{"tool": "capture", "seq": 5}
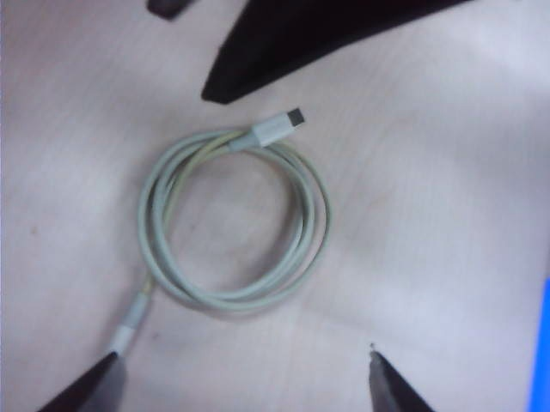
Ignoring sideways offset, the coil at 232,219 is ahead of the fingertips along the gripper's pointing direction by 0.082m.
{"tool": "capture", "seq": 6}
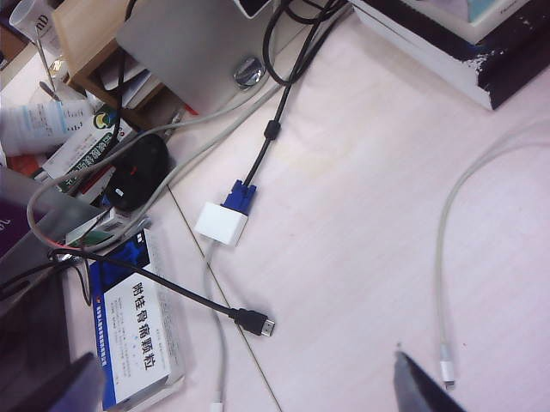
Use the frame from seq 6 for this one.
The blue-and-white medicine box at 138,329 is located 0.386m from the end effector's fingertips.
